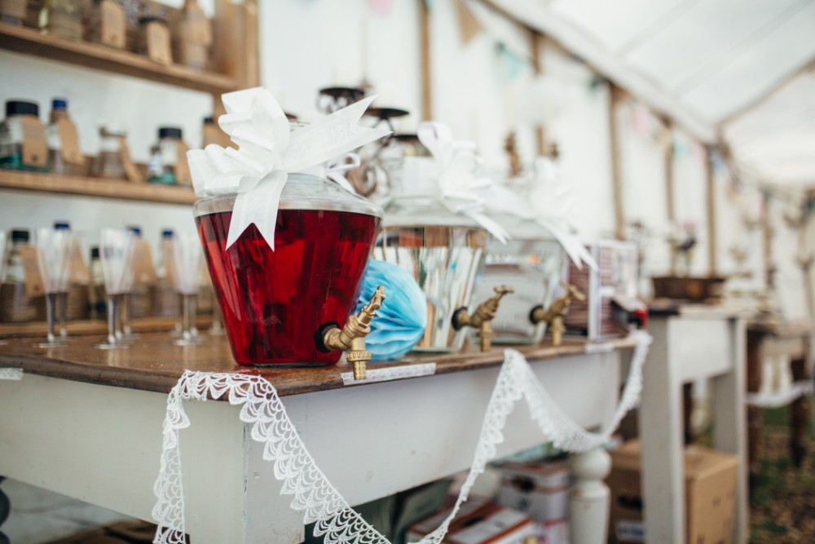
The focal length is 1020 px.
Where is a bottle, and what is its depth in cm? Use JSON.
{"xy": [165, 279], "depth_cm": 201.5}
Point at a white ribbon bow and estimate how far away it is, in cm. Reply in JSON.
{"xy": [270, 156], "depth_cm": 127.3}
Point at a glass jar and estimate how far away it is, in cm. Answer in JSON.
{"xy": [289, 270], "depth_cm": 127.2}
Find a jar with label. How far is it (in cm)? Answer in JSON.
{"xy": [63, 142], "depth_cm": 187.8}
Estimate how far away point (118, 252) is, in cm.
165.3
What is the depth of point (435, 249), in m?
1.525
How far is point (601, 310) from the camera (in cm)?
188.1
